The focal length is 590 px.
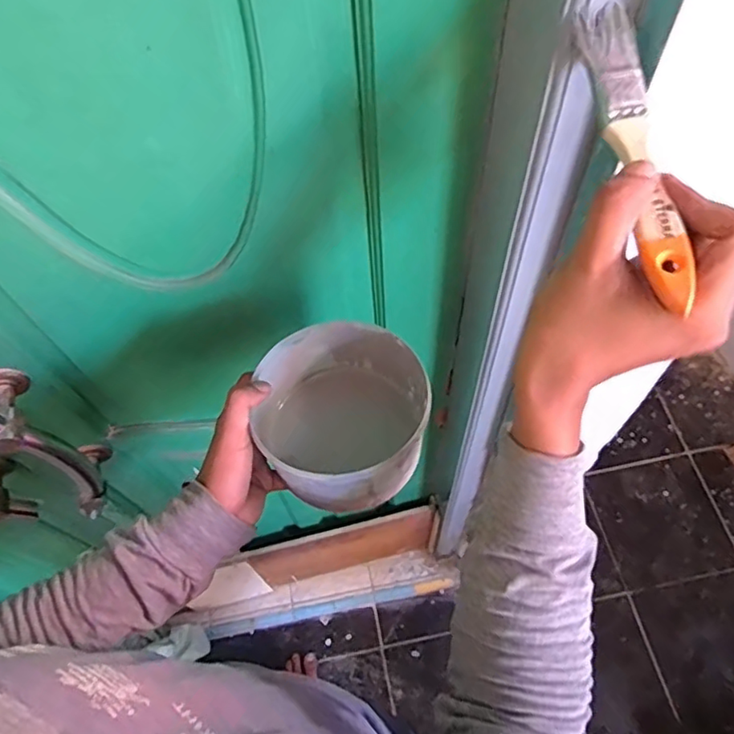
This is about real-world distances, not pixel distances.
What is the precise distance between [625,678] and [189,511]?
125.8 centimetres

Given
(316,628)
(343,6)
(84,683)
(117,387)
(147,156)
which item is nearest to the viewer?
(84,683)

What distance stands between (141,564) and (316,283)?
0.294 metres

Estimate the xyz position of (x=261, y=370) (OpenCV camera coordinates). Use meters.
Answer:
(-0.085, 0.003, 0.474)

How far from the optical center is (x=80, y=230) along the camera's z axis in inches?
17.61

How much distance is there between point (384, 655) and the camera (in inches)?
52.09

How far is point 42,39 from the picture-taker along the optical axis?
13.07 inches

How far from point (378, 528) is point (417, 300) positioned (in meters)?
0.718

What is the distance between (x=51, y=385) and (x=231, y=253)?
276 millimetres

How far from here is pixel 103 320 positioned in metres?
0.555

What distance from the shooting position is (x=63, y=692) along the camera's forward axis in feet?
0.921

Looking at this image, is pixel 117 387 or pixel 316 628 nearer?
pixel 117 387

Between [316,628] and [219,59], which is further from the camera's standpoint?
[316,628]

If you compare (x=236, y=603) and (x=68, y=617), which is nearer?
(x=68, y=617)

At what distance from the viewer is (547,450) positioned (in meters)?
0.318

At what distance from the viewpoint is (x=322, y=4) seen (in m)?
0.359

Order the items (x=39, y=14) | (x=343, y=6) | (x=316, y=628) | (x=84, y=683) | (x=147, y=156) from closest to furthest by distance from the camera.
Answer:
1. (x=84, y=683)
2. (x=39, y=14)
3. (x=343, y=6)
4. (x=147, y=156)
5. (x=316, y=628)

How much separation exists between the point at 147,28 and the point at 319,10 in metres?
0.103

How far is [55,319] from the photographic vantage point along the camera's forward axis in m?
0.547

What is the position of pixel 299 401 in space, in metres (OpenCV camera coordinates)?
(-0.061, 0.031, 0.532)

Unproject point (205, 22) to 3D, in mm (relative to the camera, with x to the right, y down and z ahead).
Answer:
(-96, -204, 347)

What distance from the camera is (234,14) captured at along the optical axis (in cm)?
34.9

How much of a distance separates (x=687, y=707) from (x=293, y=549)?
928mm
